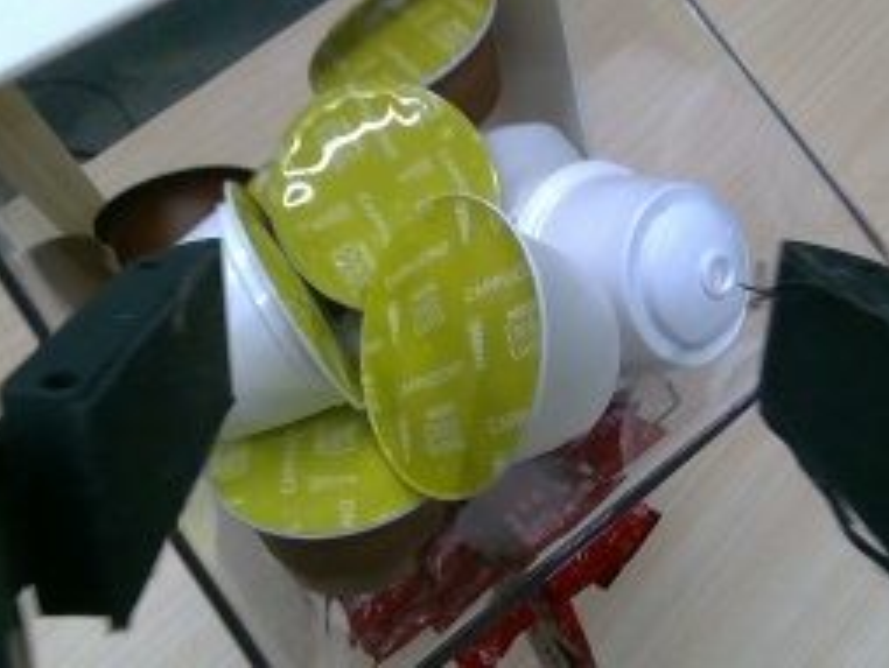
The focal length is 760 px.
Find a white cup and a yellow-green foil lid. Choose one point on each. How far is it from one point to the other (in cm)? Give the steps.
White cup: pixel (649, 232), depth ≈ 14.8 cm
Yellow-green foil lid: pixel (453, 323), depth ≈ 13.2 cm
Difference in the image plane ≈ 4.2 cm
Depth difference = 14.8 - 13.2 = 1.6 cm
Distance = √(difference in the image plane² + depth difference²) = √(4.2² + 1.6²) = 4.5 cm
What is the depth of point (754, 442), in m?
0.316
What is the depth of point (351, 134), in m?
0.165
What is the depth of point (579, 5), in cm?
17.8
